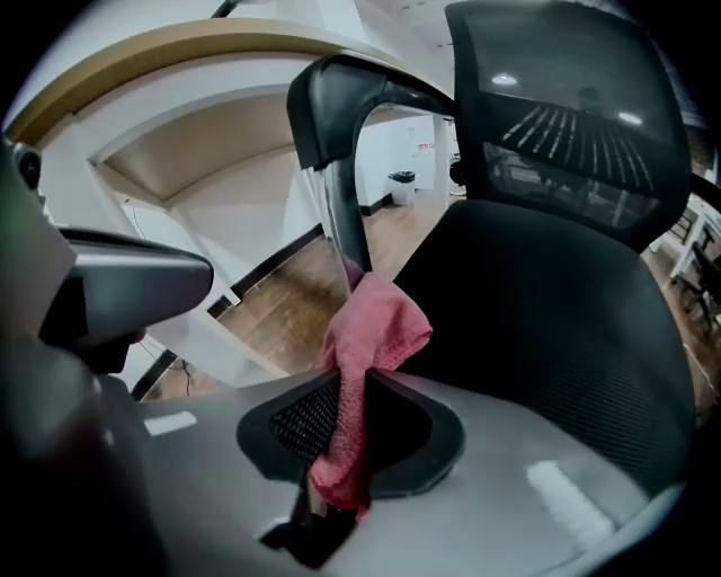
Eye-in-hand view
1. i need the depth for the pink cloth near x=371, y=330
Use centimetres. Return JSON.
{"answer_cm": 11.1}
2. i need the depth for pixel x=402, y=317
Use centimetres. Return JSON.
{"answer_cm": 12.0}
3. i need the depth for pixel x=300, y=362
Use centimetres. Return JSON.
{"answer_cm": 63.1}
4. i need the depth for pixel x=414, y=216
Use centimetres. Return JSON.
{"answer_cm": 130.7}
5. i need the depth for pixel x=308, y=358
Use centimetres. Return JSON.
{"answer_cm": 63.6}
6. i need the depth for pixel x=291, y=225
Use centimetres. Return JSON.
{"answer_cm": 118.0}
